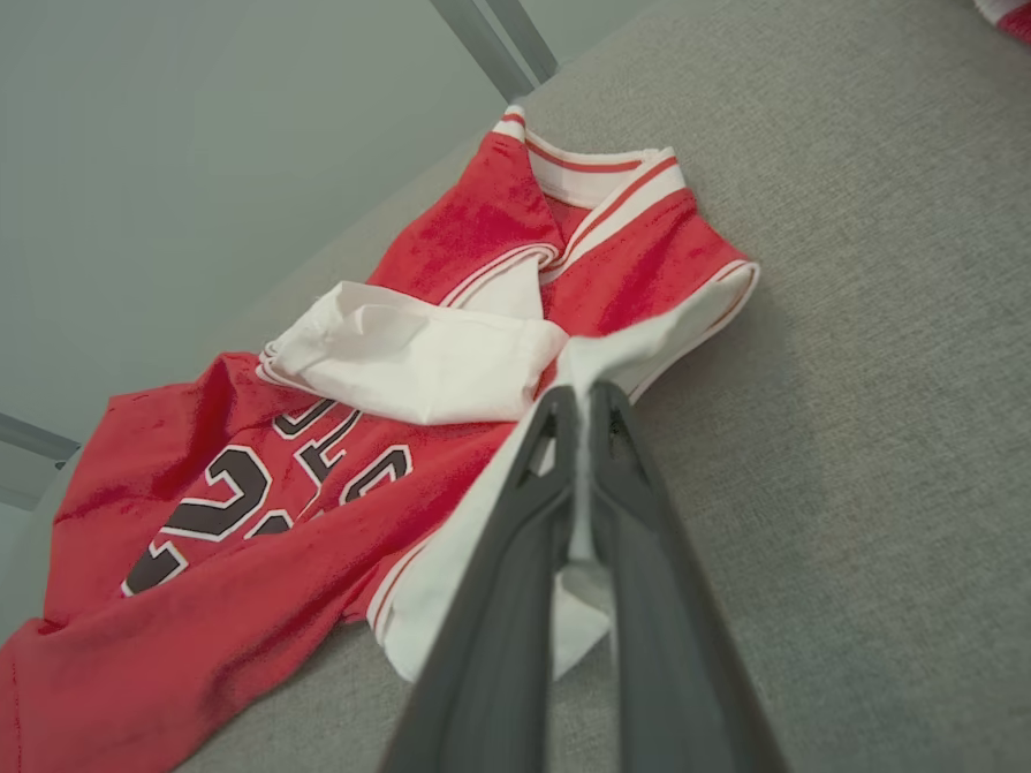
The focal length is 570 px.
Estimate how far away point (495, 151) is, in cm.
25.8
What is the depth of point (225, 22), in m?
0.583
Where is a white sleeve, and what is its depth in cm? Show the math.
Location: (422, 362)
Edge pixels: (399, 419), (422, 301)
Apparent span = √((422 − 399)² + (419 − 301)²) = 120 px
Actual span ≈ 5.0 cm
Depth = focal length × actual span / apparent span = 570 × 5.0 / 120 = 23.8 cm
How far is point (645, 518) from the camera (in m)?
0.075
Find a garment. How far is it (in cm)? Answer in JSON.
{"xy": [258, 494], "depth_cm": 26.8}
